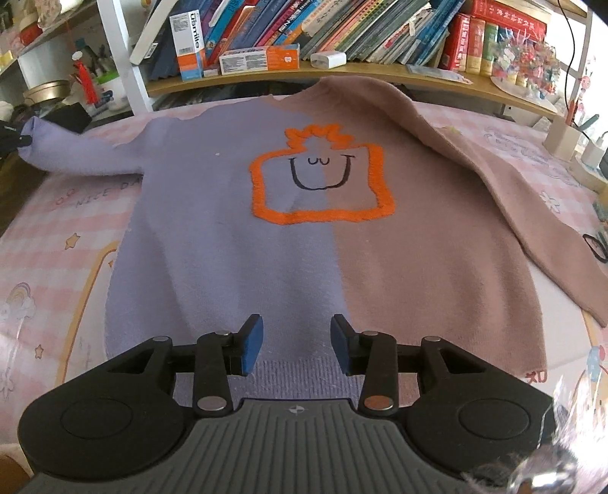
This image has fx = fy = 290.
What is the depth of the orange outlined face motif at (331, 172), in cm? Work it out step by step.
True size ≈ 13.7 cm
Edge pixels: (251, 176), (383, 171)
Apparent size = √((383 − 251)² + (176 − 171)²) = 132 px
Depth = focal length × true size / apparent size = 290 × 13.7 / 132 = 30.1 cm
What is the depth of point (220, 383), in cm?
6.4
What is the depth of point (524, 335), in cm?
16.1
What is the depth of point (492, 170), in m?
0.268
